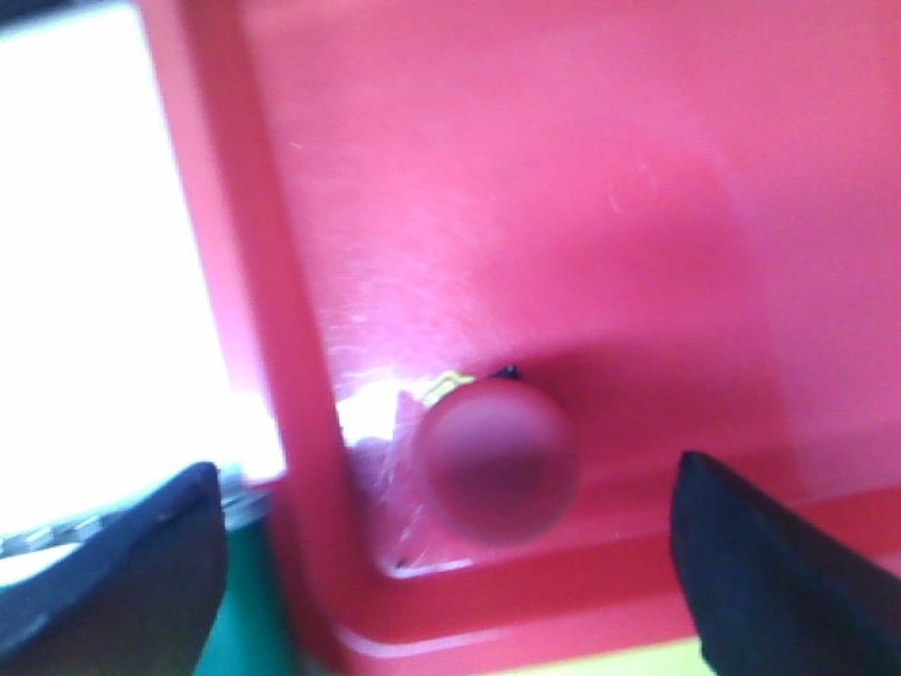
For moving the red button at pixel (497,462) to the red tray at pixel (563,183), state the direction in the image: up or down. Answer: Up.
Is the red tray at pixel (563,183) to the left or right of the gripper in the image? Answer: Right.
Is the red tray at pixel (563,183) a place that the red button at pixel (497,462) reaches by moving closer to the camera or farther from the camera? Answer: Farther.
